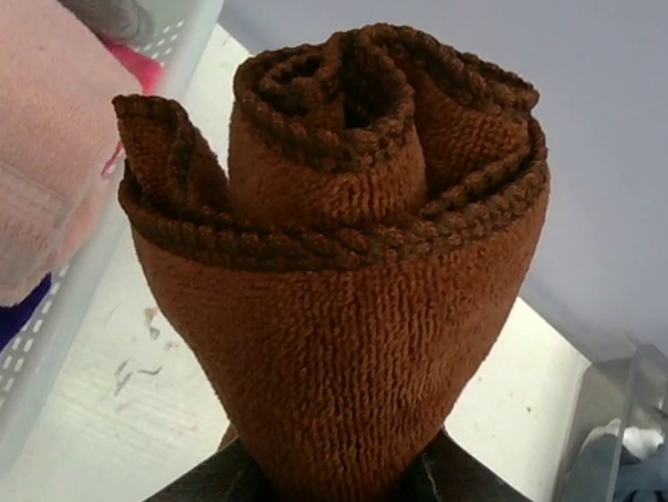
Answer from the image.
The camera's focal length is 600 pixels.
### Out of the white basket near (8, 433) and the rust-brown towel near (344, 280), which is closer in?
the rust-brown towel

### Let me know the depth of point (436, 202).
8 cm

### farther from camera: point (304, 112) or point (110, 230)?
point (110, 230)

